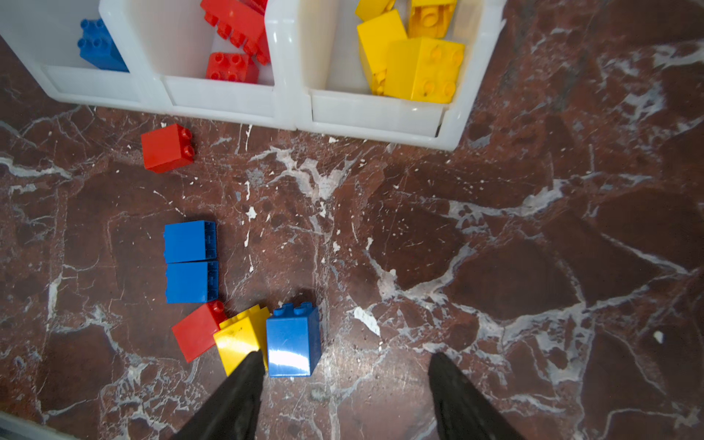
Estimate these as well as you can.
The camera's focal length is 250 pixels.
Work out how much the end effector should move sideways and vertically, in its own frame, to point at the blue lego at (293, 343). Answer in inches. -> 1.3 inches to the left and 2.6 inches down
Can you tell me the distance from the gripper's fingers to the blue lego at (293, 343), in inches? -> 3.8 inches
